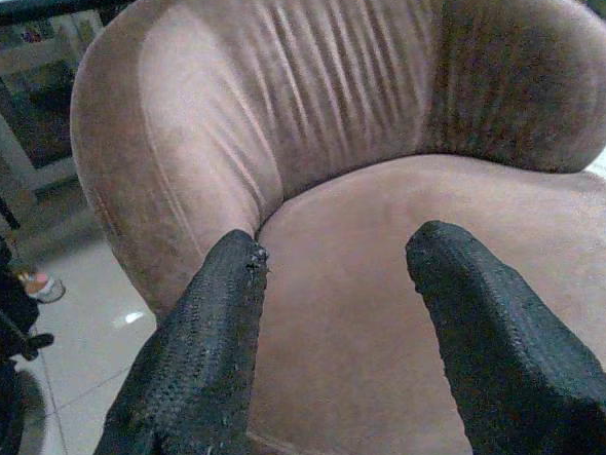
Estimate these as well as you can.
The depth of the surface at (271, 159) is 0.694 m.
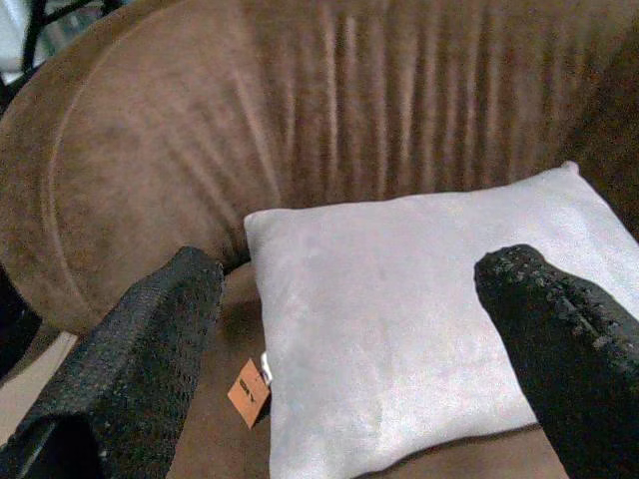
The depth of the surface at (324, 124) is 0.522 m.
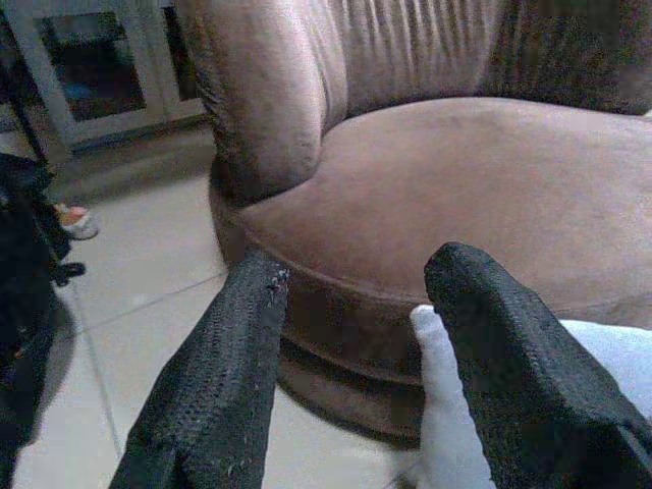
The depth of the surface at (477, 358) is 0.079 m.
